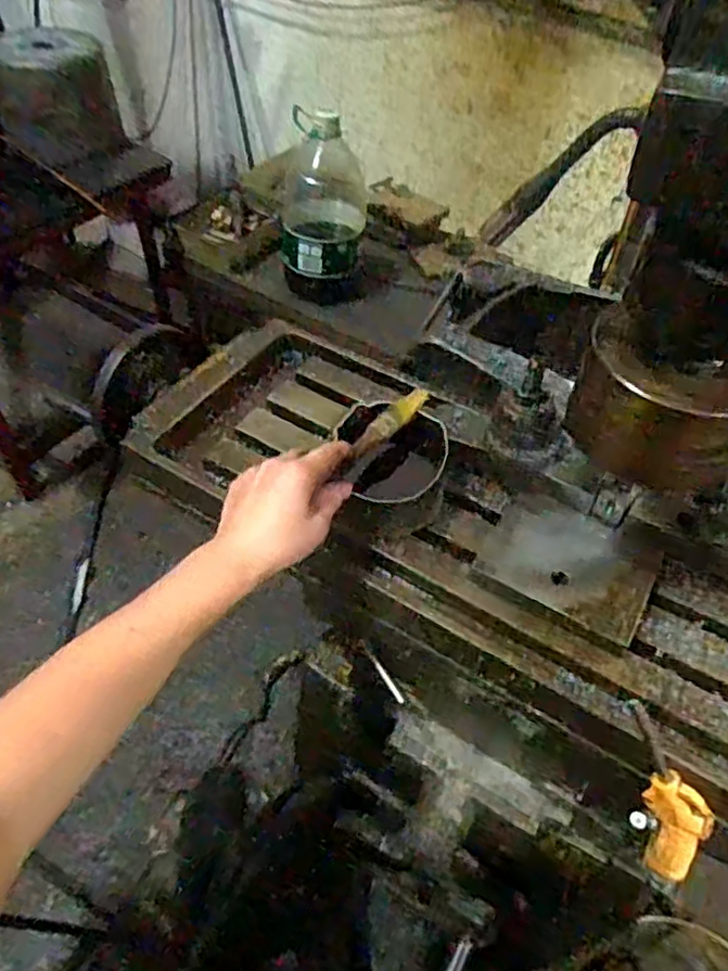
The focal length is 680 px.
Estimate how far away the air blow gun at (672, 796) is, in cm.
47.0
